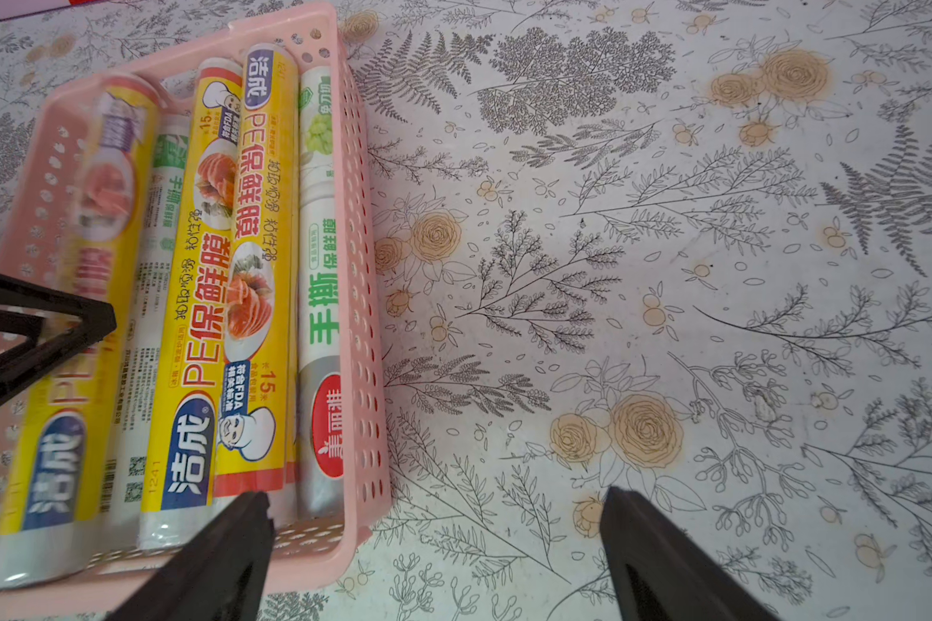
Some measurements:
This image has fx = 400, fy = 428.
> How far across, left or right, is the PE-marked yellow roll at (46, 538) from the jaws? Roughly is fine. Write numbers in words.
left by twenty centimetres
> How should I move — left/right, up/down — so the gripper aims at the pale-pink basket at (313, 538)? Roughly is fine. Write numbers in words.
left by six centimetres, then down by ten centimetres
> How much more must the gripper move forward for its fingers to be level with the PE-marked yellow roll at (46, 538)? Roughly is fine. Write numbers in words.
seven centimetres
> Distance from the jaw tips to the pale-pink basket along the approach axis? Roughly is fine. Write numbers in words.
six centimetres
